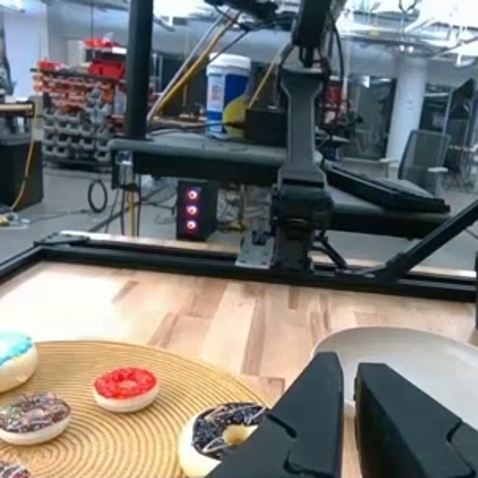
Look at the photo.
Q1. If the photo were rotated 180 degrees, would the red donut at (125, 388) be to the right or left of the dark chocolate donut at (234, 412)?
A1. right

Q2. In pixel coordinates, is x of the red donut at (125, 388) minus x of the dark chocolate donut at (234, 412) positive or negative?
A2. negative

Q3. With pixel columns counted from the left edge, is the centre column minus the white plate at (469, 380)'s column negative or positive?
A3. negative

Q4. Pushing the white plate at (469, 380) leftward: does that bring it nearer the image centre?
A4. yes

